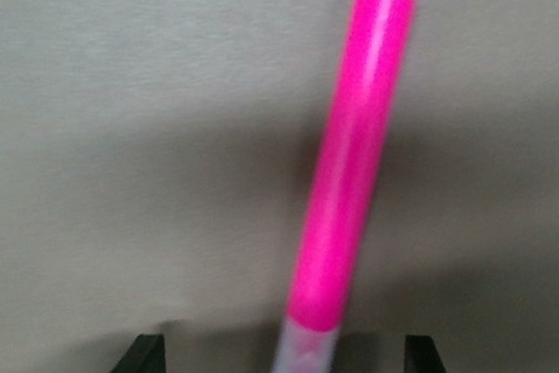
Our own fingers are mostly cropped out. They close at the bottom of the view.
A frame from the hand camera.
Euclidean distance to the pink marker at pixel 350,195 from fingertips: 60 mm
